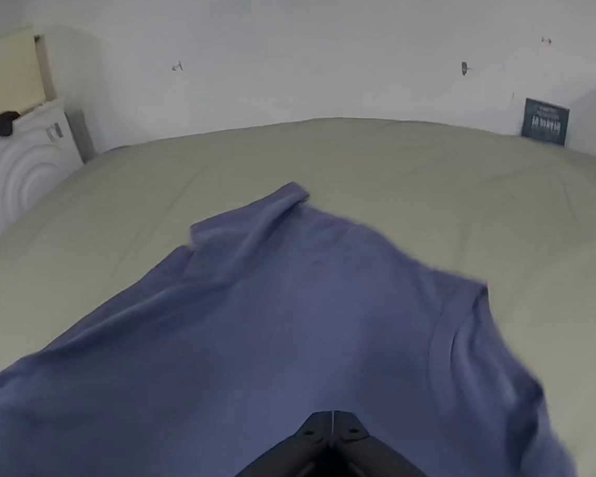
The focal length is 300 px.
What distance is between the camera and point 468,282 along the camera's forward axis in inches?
9.89

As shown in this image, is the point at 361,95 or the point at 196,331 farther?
the point at 361,95

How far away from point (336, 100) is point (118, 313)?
35.14 inches

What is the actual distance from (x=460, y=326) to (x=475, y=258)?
0.107 meters

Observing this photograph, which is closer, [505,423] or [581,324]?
[505,423]

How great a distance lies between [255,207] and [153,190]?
0.309 metres

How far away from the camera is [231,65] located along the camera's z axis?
93.5 cm

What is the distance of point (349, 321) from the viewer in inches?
9.61

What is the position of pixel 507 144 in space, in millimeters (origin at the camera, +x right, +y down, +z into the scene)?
(525, -268, 622)

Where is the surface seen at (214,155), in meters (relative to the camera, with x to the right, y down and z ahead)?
(-0.207, -0.206, 0.705)

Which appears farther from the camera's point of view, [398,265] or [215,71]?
[215,71]

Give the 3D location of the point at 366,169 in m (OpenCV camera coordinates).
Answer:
(0.117, -0.122, 0.503)

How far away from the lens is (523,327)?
0.206 m

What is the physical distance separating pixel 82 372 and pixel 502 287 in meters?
0.434

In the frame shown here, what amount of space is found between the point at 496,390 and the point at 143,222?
53.2 cm

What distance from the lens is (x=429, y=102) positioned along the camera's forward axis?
83.7 cm

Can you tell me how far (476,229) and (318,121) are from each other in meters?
0.665

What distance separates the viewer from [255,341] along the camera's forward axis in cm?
24.3

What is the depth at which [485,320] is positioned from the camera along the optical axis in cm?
21.4

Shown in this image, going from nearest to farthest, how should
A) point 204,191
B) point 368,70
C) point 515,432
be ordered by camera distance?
point 515,432 < point 204,191 < point 368,70

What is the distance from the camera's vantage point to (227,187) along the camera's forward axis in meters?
0.518

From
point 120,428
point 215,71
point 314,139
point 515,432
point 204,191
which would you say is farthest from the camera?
point 215,71

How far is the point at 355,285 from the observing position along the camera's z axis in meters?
0.272
